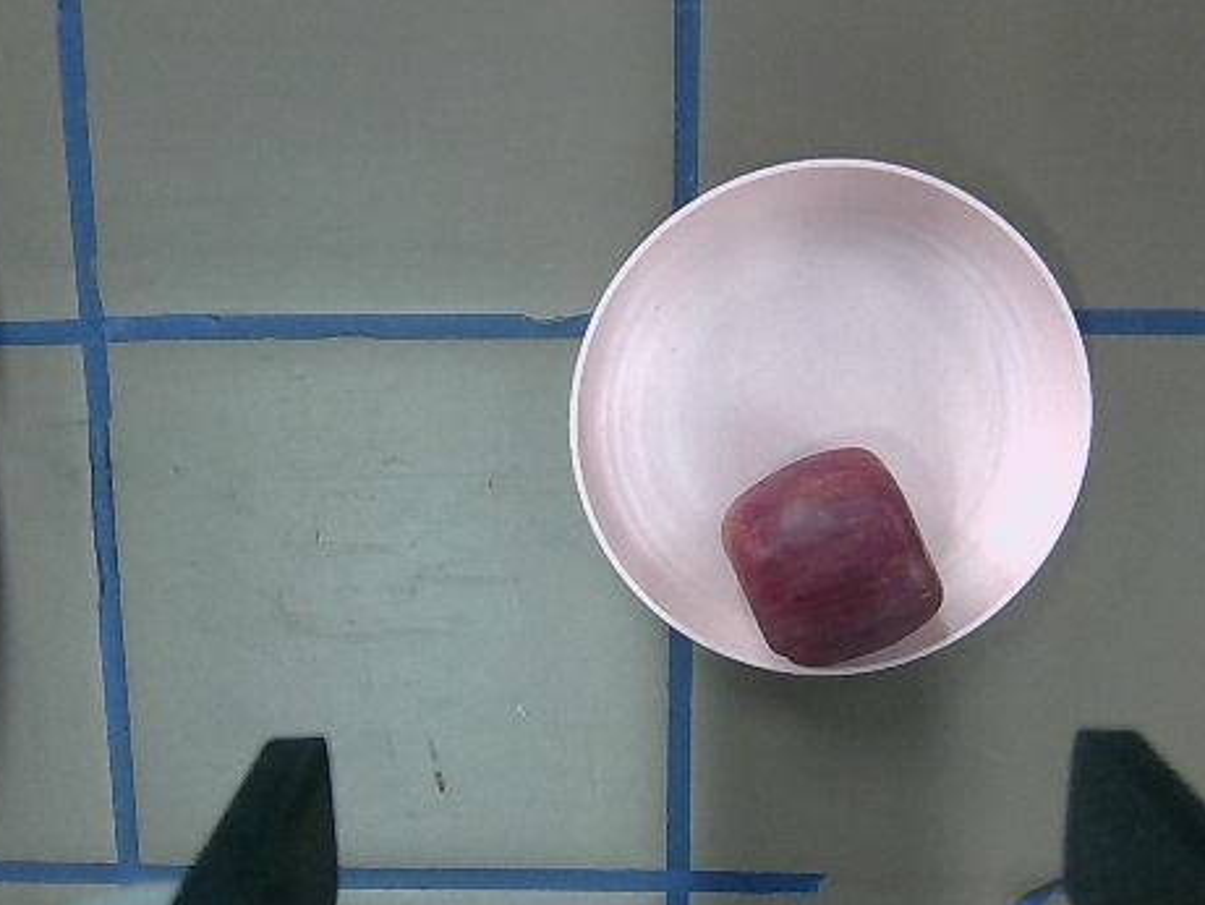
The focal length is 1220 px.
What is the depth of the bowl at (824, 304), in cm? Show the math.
Physical span ≈ 19.8 cm
Opposite edges: (571, 417), (1091, 417)
Span in pixels = 1091 - 571 = 520 px
Depth = focal length · physical span / span in pixels = 1220 · 19.8 / 520 = 46.5 cm
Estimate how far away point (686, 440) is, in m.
0.491
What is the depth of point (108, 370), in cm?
49.8
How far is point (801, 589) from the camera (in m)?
0.429
